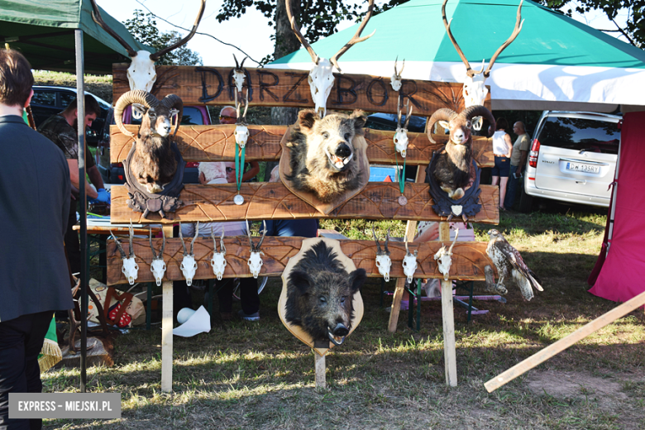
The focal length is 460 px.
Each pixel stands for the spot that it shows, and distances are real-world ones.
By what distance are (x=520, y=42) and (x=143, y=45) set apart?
13.0 feet

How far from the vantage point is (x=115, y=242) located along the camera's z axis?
3096 mm

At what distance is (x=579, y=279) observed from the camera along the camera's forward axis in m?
6.30

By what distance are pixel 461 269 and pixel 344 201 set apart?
3.39 feet

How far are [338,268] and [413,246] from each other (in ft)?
1.99

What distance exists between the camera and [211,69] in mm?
3293

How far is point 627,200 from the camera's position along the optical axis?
552 cm

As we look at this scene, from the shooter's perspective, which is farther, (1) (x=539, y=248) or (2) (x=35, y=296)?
(1) (x=539, y=248)

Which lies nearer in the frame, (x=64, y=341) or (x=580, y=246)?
(x=64, y=341)

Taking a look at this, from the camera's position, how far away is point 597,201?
332 inches

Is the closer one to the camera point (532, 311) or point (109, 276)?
point (109, 276)

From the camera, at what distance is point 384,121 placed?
348 inches

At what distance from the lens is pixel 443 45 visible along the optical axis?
13.5 feet

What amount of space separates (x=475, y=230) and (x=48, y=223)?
715 centimetres

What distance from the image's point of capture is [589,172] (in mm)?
8438

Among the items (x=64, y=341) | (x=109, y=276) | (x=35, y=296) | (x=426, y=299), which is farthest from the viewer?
(x=426, y=299)

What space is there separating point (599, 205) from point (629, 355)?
5.20m

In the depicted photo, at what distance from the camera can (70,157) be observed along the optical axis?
14.8 ft

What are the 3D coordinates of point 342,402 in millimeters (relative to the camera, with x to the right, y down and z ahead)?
(139, 1284, 3180)

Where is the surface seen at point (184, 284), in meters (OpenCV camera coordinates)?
(-1.33, 0.68, 4.48)

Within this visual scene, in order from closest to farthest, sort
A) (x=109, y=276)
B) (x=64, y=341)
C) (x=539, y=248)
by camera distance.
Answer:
1. (x=109, y=276)
2. (x=64, y=341)
3. (x=539, y=248)

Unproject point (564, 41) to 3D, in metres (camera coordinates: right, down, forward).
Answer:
(2.24, -1.60, 4.29)

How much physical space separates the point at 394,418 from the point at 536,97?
9.13ft
